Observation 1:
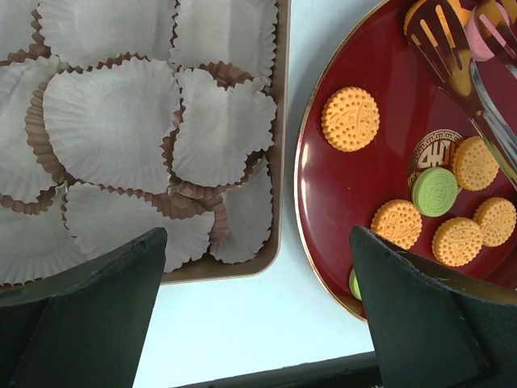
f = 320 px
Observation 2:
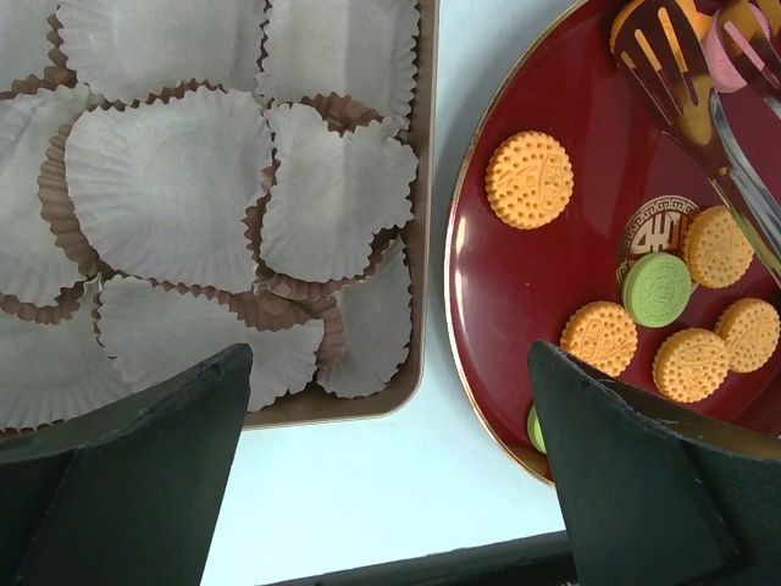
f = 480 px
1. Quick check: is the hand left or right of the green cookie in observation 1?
Left
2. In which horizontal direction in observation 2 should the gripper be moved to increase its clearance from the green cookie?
Left
